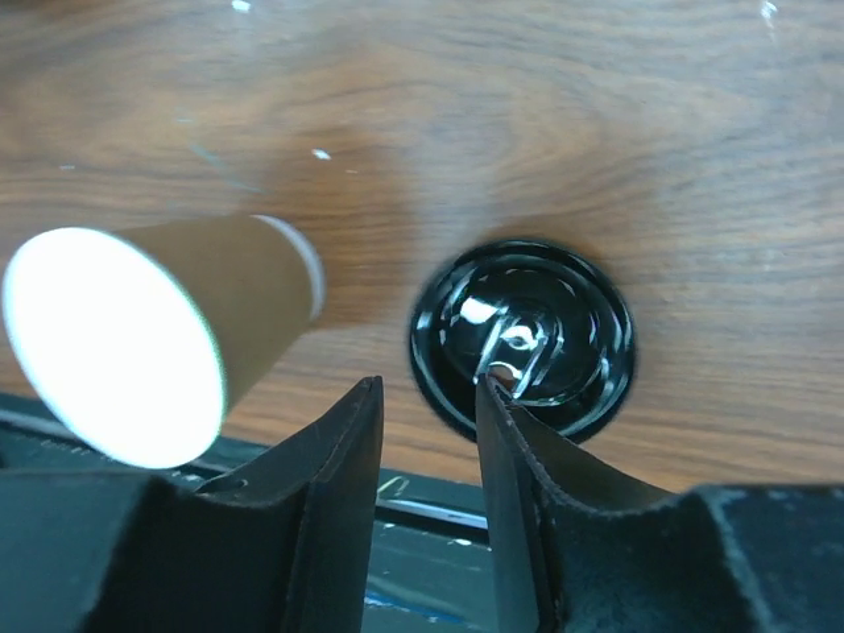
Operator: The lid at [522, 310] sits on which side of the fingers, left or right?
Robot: right
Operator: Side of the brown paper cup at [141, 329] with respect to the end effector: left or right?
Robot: left
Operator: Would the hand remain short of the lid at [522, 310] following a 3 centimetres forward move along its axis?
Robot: Yes
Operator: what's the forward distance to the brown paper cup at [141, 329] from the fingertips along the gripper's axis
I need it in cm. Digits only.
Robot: 2.4
